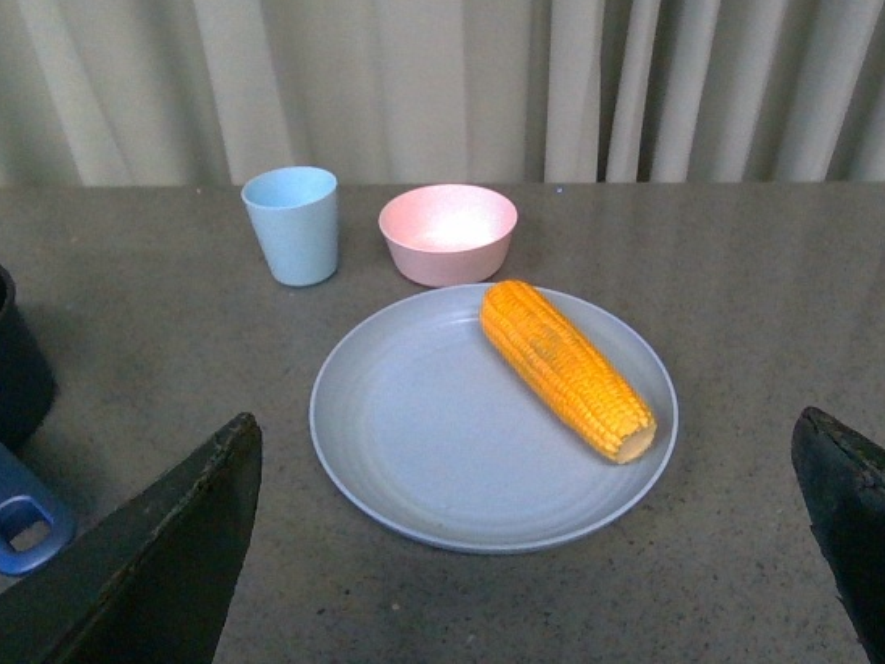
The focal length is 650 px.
[request] What's the remaining forward stroke to the light blue cup, in cm?
[reply] 39.1 cm
[request] What's the remaining forward stroke to the plate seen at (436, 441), in cm?
[reply] 22.3 cm
[request] What's the remaining forward stroke to the corn, in cm?
[reply] 26.2 cm
[request] Do you need to move left to be aligned with the plate? Return a boolean.
[reply] True
